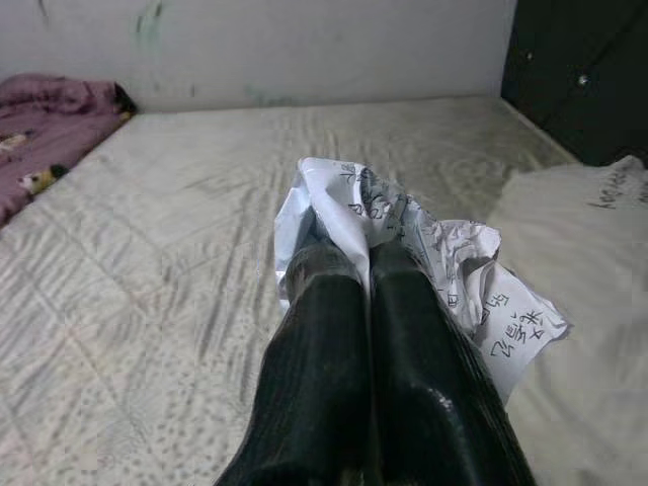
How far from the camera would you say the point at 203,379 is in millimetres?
525

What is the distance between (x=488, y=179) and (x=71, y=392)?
846 mm

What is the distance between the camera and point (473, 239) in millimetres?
120

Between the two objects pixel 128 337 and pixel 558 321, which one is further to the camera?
pixel 128 337

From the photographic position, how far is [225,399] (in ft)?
1.64

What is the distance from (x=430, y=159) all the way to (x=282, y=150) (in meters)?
0.38

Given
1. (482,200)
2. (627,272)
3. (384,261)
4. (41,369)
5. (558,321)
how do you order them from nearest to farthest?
(384,261) → (558,321) → (627,272) → (41,369) → (482,200)

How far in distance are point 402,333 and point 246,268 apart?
652 mm

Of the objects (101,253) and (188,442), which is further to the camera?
(101,253)

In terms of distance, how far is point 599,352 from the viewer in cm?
36.1

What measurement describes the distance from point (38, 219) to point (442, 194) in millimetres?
852

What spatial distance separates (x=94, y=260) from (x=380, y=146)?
70.5 cm

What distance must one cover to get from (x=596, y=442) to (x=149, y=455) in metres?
0.43

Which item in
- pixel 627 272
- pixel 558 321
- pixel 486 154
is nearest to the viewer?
pixel 558 321

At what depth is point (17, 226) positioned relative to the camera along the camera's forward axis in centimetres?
85.1

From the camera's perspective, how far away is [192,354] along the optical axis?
55.7 cm

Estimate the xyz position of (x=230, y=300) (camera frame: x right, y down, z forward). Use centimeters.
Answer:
(-14.5, 9.4, 63.9)

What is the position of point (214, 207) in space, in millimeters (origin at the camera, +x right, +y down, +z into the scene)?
(-231, -68, 865)

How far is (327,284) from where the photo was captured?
7.0 cm

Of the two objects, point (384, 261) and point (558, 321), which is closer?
point (384, 261)

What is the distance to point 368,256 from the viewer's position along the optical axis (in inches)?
3.37

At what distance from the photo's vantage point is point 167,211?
0.86 m

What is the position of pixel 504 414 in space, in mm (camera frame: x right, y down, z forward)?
(27, 27, 62)
